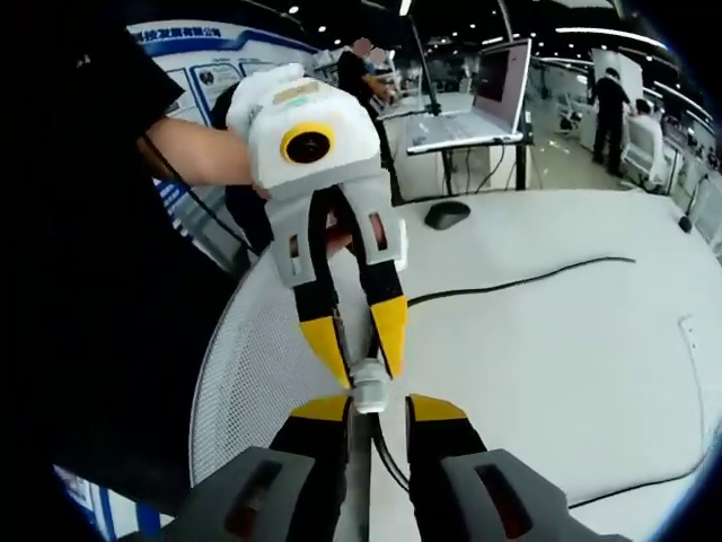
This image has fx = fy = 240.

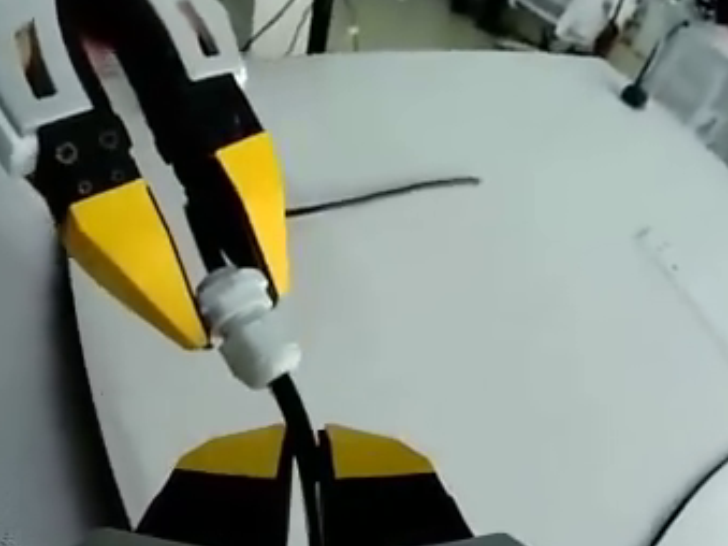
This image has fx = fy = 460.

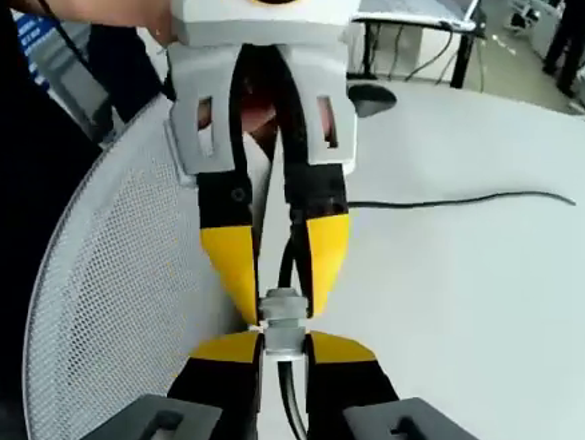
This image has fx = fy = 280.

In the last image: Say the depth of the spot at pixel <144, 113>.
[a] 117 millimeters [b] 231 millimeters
[b] 231 millimeters
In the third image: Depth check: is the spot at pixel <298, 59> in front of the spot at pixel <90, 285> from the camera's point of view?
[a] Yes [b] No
[a] Yes
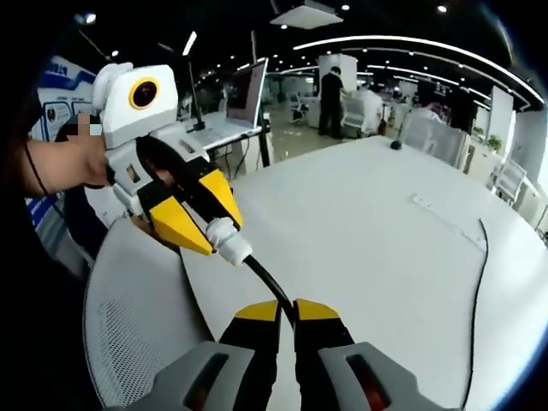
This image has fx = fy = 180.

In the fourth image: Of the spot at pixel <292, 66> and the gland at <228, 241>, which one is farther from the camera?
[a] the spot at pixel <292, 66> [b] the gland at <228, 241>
[a] the spot at pixel <292, 66>
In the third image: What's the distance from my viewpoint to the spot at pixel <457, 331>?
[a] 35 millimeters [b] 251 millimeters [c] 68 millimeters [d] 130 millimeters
[b] 251 millimeters
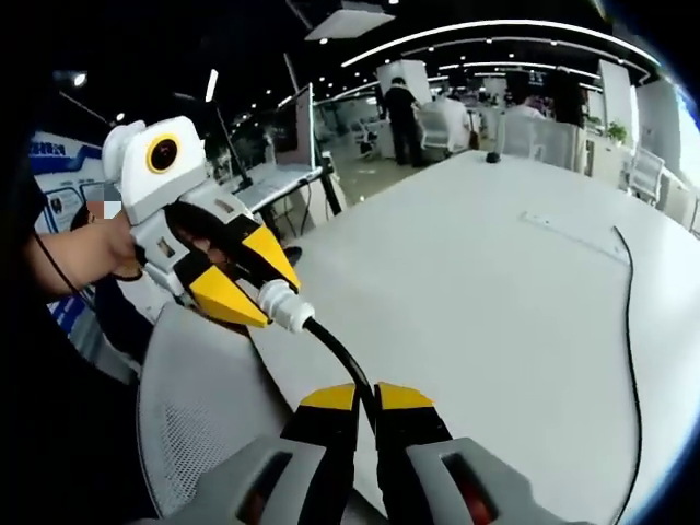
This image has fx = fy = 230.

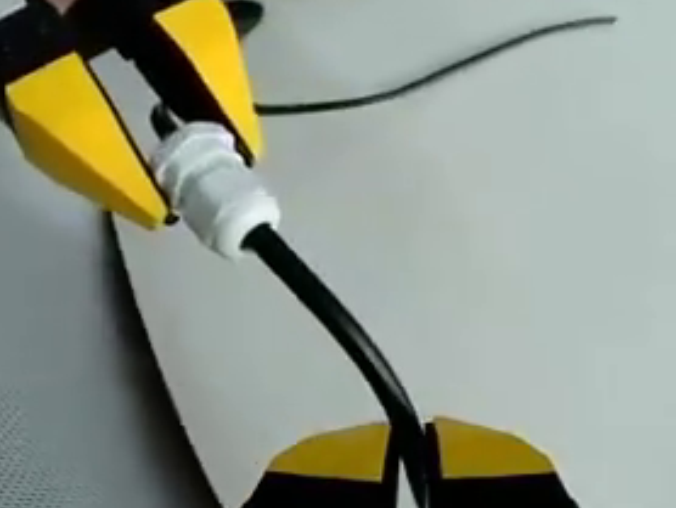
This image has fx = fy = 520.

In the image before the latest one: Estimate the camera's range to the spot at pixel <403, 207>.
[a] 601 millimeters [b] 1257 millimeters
[a] 601 millimeters
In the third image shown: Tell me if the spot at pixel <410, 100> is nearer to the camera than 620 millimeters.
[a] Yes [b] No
[a] Yes
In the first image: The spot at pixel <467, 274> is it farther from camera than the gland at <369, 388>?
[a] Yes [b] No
[a] Yes
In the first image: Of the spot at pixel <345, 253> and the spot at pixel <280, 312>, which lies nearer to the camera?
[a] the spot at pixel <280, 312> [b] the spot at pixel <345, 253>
[a] the spot at pixel <280, 312>
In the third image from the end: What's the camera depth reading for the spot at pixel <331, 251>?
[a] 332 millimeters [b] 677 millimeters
[a] 332 millimeters
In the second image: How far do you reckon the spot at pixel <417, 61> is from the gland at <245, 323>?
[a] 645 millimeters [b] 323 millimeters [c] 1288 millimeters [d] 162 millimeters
[a] 645 millimeters
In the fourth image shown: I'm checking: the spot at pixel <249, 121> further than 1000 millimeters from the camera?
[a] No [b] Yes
[a] No
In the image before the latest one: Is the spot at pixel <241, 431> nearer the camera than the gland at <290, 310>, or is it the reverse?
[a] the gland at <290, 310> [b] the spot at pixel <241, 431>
[a] the gland at <290, 310>
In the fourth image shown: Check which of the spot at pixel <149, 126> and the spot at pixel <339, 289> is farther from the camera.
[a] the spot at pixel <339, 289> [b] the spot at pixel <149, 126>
[a] the spot at pixel <339, 289>
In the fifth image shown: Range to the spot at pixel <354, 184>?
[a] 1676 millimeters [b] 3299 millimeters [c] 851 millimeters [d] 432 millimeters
[b] 3299 millimeters
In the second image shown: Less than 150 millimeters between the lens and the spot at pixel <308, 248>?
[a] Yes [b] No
[b] No
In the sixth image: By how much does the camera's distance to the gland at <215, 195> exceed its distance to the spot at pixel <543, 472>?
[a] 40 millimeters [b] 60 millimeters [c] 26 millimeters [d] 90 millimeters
[c] 26 millimeters
